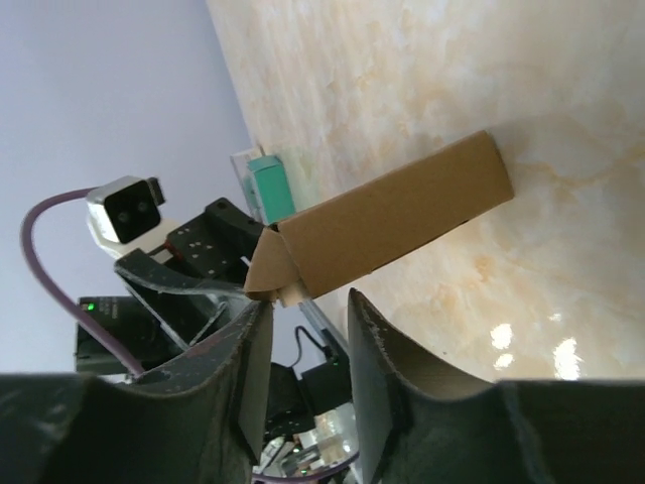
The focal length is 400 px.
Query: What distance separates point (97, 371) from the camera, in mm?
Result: Maybe 332 mm.
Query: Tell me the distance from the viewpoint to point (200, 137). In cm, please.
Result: Somewhere near 71.5 cm.
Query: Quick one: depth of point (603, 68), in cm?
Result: I'd estimate 9.7 cm.
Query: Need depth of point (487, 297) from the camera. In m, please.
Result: The depth is 0.179 m.
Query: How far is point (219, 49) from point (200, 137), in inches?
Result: Best guess: 6.1 in.
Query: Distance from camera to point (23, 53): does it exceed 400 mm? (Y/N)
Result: Y
